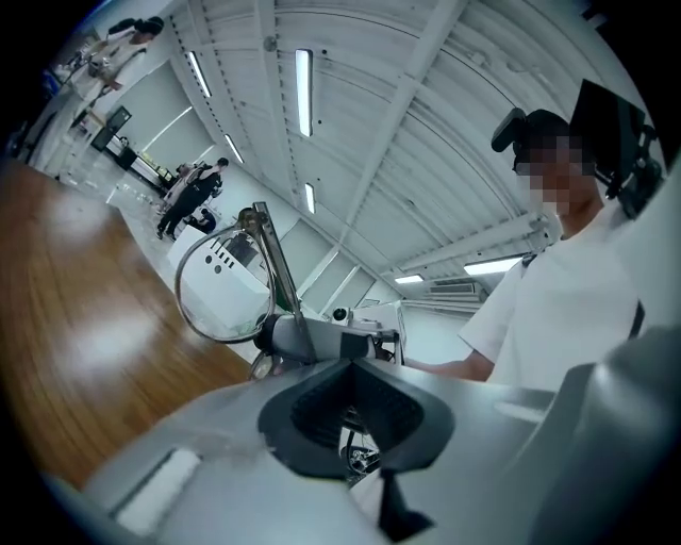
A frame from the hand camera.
Operator: which one closer to camera, point 266,198 or the lens at 218,288?
Robot: The lens at 218,288.
Operator: Estimate the distance between the camera and point 225,196.
Robot: 377 centimeters.
Operator: What distance separates point 217,268 from the camera?
Robot: 175 centimeters.
Operator: Quick one: depth of point 492,287?
Robot: 218 centimeters.
Operator: Is point 472,294 further back in the scene than point 205,261? True or false?
Robot: True.
